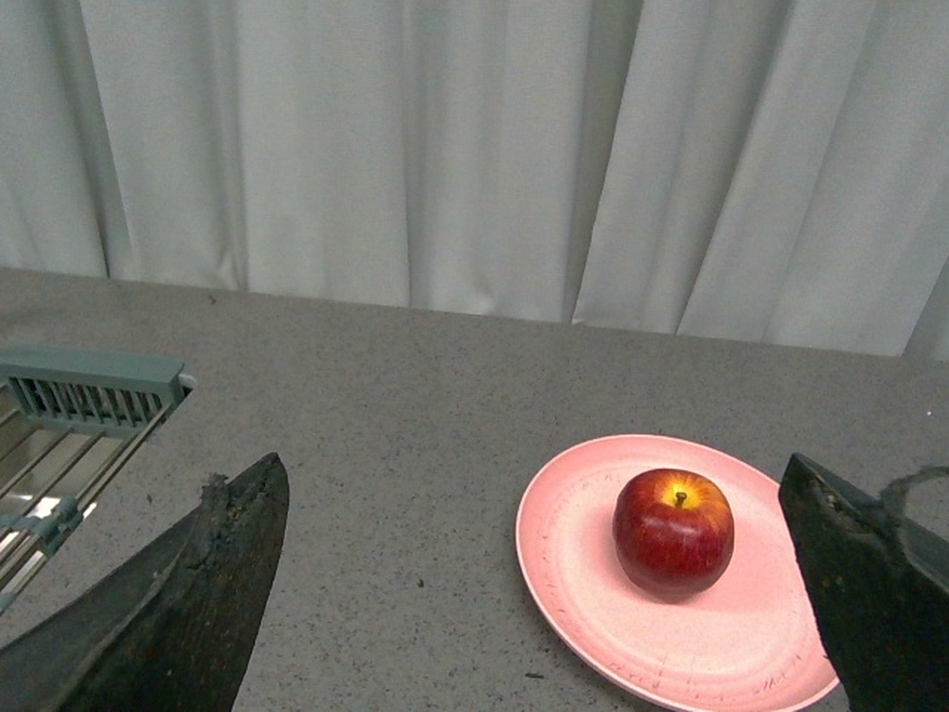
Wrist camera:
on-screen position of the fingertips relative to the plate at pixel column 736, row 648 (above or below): above
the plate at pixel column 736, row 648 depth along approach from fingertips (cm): 15.4
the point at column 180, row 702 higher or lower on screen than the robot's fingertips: lower
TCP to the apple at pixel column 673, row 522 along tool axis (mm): 189
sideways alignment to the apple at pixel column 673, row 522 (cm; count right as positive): 11.5
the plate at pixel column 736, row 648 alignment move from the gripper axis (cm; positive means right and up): [15.7, -27.6]
